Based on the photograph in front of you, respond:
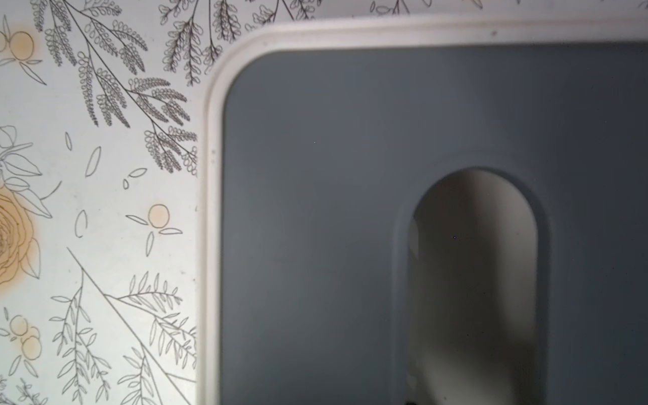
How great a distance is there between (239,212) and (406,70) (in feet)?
0.155

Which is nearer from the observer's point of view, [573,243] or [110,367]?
[573,243]

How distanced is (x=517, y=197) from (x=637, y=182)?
0.076 ft

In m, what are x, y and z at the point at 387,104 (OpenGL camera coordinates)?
(0.014, 0.020, -0.078)

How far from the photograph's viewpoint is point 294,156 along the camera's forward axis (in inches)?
3.02

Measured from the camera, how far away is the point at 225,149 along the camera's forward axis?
76 millimetres

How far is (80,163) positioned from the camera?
13.9cm

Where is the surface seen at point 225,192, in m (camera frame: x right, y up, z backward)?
(-0.022, 0.002, -0.075)

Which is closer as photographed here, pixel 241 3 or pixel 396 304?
pixel 396 304

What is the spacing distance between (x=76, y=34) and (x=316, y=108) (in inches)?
5.14

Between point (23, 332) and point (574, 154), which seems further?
point (23, 332)

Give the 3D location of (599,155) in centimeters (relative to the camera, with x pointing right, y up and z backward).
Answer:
(5.9, 0.9, -7.8)

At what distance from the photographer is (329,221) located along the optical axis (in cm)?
7.6

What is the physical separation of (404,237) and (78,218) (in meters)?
0.137

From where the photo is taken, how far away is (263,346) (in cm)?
7.3

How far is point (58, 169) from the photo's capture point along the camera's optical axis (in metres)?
0.139

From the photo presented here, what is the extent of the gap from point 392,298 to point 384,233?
14 millimetres

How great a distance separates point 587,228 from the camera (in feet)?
0.251

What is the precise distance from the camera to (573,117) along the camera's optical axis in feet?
0.257

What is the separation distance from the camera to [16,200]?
13.8cm
